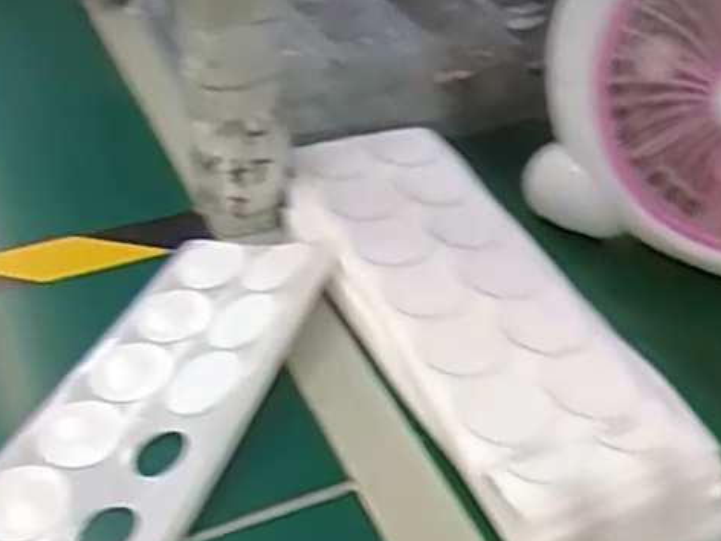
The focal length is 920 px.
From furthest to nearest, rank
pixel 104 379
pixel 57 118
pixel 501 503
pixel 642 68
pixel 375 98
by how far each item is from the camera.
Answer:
1. pixel 57 118
2. pixel 375 98
3. pixel 642 68
4. pixel 104 379
5. pixel 501 503

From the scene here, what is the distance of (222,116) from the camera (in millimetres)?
535

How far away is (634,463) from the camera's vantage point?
41.1 cm

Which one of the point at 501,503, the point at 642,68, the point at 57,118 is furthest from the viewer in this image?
the point at 57,118

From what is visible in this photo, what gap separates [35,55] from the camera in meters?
1.047

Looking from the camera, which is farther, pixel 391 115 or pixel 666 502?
pixel 391 115

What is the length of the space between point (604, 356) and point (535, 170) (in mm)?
187

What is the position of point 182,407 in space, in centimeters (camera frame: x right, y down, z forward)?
(-8.9, 6.9, 46.2)

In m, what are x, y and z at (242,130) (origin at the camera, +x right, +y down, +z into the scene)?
(-0.067, -0.079, 0.531)

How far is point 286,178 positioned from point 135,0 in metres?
0.329

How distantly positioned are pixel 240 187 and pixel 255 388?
15.7 cm

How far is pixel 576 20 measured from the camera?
562 mm

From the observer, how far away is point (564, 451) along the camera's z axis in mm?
411

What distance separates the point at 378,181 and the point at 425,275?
3.94 inches

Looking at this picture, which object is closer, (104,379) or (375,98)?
(104,379)

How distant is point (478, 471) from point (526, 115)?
375 mm

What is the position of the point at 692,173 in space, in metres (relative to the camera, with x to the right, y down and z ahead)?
(0.207, -0.060, 0.578)

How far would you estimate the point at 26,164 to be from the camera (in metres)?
1.206

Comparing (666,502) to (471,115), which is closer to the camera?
(666,502)

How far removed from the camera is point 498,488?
0.395 m

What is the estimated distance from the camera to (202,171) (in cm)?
56.1

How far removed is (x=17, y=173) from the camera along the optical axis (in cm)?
122.2

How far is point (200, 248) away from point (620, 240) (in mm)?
272
